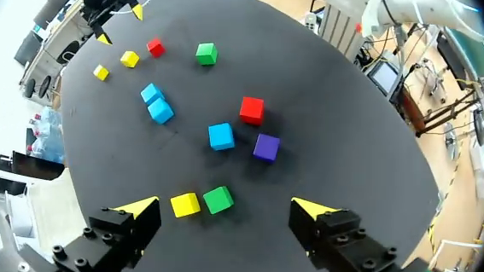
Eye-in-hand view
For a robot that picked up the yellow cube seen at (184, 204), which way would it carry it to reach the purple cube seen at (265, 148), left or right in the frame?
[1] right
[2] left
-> 1
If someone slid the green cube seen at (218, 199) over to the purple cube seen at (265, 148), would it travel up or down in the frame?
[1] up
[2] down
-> 1
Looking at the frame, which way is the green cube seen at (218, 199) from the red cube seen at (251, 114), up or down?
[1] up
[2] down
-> 2
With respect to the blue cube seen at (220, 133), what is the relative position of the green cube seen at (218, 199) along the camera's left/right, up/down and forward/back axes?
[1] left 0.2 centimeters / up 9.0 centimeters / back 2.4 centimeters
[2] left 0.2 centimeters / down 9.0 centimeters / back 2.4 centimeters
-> 2
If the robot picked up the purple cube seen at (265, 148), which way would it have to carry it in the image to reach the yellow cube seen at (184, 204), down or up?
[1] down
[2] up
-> 1
